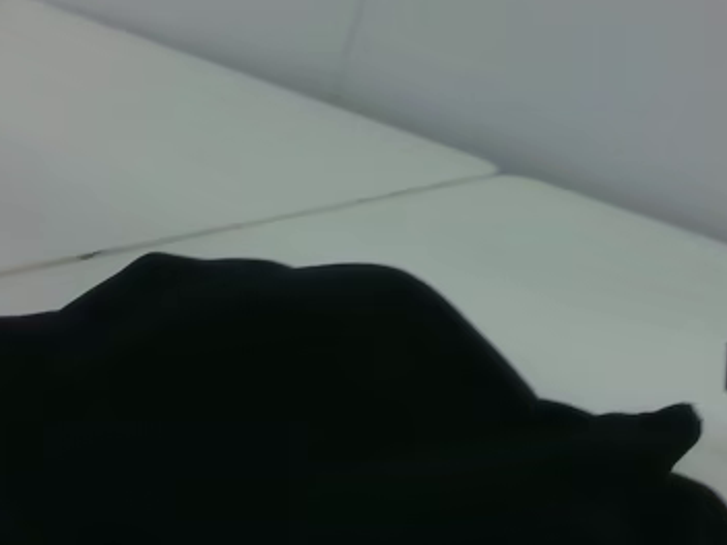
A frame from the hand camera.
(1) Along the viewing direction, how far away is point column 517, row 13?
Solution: 91.3cm
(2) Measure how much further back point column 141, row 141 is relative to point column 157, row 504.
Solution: 41.5cm
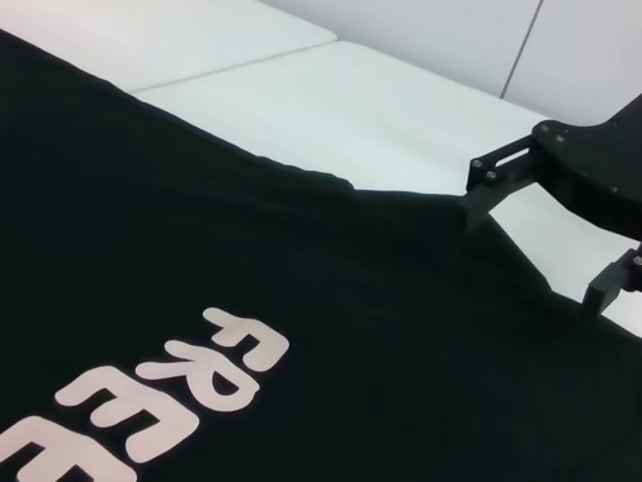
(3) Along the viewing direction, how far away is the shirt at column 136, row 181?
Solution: 46.4cm
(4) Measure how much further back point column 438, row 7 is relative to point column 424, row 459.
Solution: 53.9cm
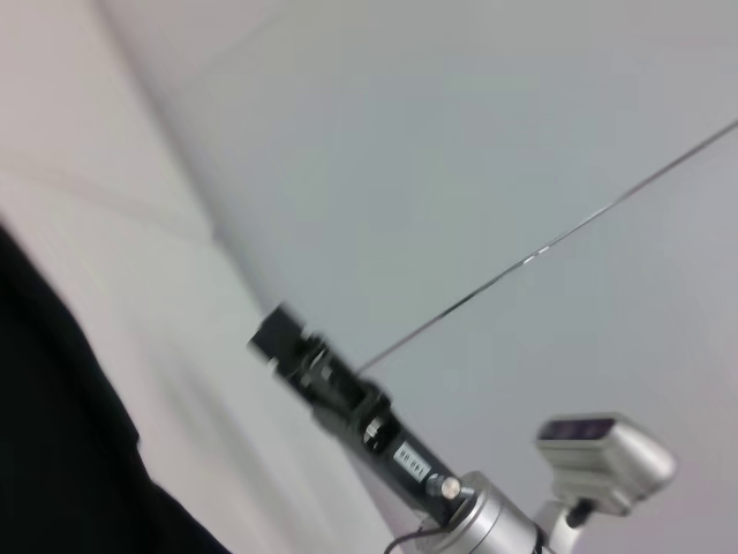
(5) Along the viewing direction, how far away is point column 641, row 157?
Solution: 63.8cm
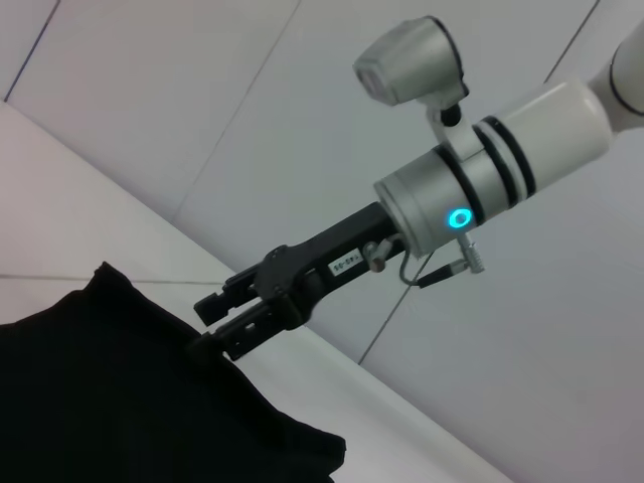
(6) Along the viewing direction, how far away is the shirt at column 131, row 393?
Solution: 39.6cm
